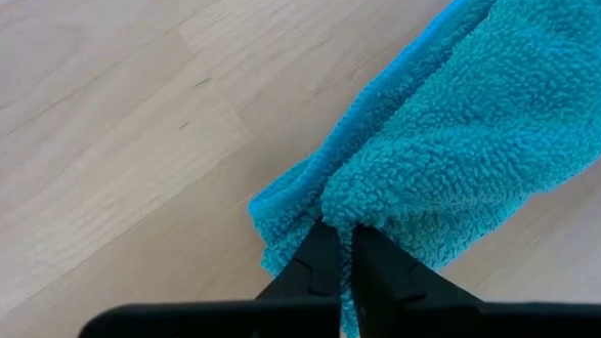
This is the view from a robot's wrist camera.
- the teal towel near x=335, y=209 observed depth: 9.1 centimeters.
- the surface at x=545, y=218 observed depth: 11.6 centimeters.
- the surface at x=165, y=181 observed depth: 10.7 centimeters.
- the surface at x=128, y=213 observed depth: 10.7 centimeters.
- the surface at x=329, y=5 observed depth: 11.1 centimeters.
